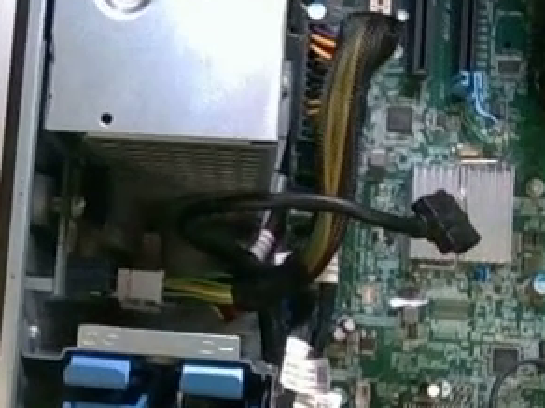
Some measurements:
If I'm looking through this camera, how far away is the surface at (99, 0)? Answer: ~20.2 cm
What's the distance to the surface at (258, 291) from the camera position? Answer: ~26.9 cm
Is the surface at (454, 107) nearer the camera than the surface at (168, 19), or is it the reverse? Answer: the surface at (168, 19)
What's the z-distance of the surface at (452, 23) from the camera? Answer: ~36.1 cm
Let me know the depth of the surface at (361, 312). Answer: ~33.6 cm
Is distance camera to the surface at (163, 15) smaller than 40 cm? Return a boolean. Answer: true
